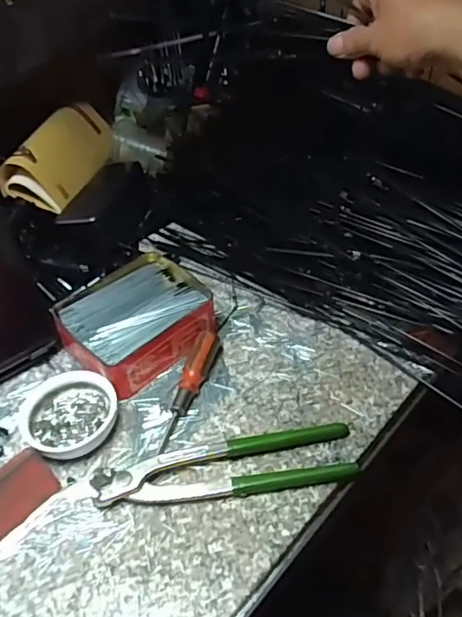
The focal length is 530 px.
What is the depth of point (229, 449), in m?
0.401
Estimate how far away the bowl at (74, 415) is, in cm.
43.3
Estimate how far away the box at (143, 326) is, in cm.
50.2
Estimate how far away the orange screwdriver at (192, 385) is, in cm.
45.8
